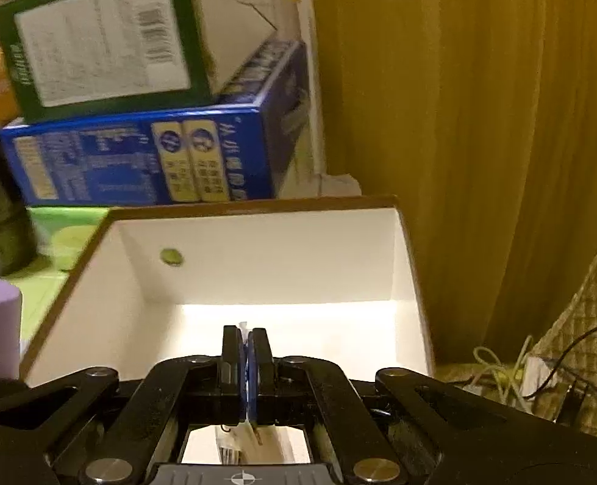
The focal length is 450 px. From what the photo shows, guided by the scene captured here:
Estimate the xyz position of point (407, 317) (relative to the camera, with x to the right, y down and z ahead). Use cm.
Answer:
(7.9, 5.4, 32.0)

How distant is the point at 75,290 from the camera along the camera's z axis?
311mm

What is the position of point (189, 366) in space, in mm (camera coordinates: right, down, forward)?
(-22, 26, 91)

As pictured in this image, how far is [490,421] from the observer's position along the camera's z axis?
0.071 meters

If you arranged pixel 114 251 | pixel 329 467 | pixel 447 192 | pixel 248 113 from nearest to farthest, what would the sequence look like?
pixel 329 467 < pixel 248 113 < pixel 114 251 < pixel 447 192

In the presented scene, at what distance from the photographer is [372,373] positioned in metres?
0.363

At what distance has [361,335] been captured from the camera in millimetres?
396

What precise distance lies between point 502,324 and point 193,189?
67.7 cm

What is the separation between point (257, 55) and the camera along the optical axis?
45.1 centimetres

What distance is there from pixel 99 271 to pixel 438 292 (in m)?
0.576

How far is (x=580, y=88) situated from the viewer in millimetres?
536

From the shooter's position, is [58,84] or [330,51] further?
[330,51]

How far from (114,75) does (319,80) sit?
0.274m

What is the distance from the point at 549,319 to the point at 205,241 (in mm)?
742

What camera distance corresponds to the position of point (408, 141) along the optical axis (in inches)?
23.15

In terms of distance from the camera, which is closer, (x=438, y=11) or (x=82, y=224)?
(x=82, y=224)

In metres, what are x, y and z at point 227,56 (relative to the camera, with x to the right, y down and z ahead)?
(-0.058, -0.161, 0.368)

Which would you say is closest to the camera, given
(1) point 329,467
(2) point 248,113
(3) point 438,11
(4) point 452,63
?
(1) point 329,467

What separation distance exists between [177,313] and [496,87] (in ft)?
1.575

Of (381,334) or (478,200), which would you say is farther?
(478,200)

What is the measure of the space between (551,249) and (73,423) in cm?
80.3

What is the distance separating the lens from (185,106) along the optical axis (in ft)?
1.143

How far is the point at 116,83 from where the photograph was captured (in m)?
0.340
